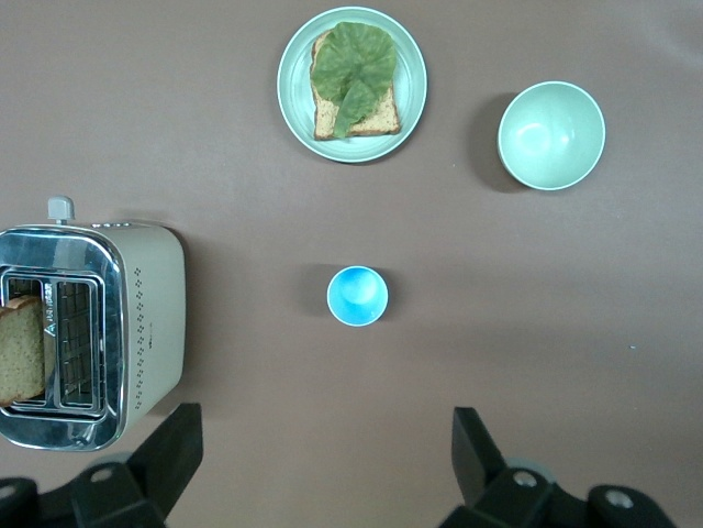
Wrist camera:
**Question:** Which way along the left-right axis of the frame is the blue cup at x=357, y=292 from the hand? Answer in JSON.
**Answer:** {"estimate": "right"}

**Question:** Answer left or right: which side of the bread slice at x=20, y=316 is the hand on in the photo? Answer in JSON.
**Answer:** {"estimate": "right"}

